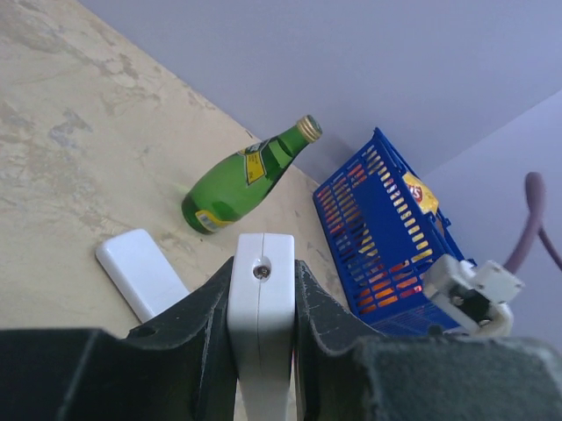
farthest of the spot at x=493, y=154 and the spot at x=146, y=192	the spot at x=493, y=154
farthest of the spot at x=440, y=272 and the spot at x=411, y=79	the spot at x=411, y=79
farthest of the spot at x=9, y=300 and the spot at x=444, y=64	the spot at x=444, y=64
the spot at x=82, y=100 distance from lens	0.379 m
